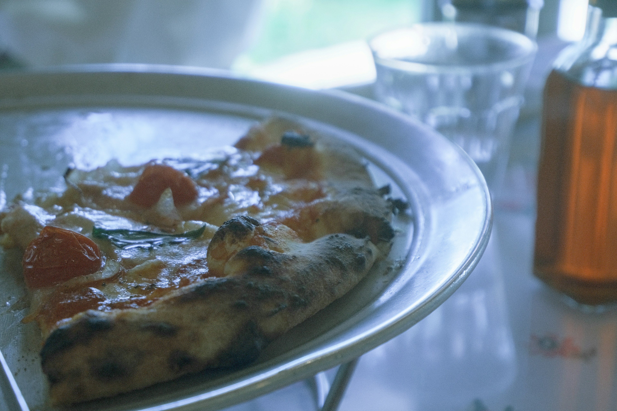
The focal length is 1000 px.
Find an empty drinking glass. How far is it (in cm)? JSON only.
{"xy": [458, 84], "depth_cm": 50.3}
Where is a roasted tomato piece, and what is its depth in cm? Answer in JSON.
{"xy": [59, 257], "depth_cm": 34.2}
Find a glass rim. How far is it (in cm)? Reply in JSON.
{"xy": [460, 68], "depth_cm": 48.6}
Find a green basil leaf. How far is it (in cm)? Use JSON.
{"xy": [144, 238], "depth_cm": 36.1}
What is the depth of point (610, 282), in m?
0.422
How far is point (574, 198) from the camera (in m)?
0.422
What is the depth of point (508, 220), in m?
0.520
